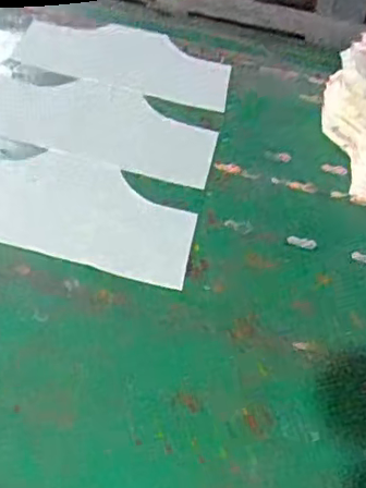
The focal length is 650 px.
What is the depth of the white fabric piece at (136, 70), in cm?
100.2
